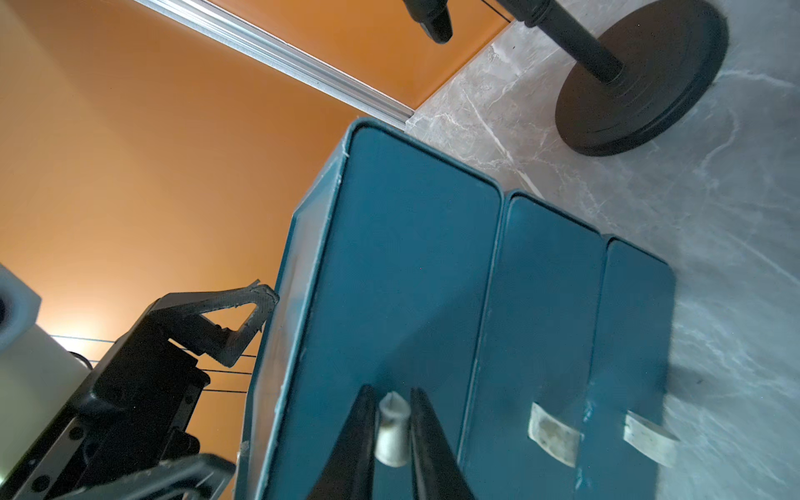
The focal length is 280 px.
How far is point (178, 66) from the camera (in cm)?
56.4
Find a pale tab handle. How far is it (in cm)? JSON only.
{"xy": [648, 436], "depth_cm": 14.5}
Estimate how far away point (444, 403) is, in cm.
10.9
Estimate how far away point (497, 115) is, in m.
0.398
